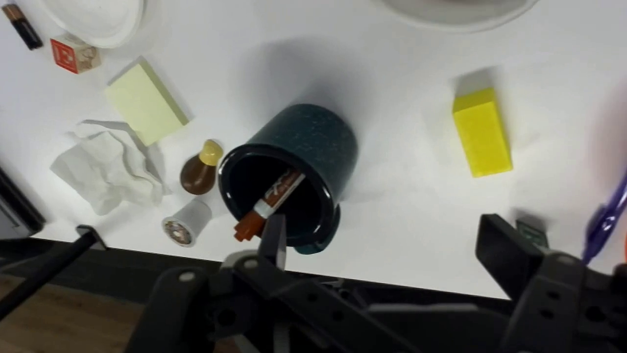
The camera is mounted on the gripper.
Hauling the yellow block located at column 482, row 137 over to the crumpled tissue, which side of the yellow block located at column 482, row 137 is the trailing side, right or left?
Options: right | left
right
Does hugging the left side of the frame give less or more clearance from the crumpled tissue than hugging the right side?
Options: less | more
less
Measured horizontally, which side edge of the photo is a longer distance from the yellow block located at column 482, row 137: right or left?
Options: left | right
left
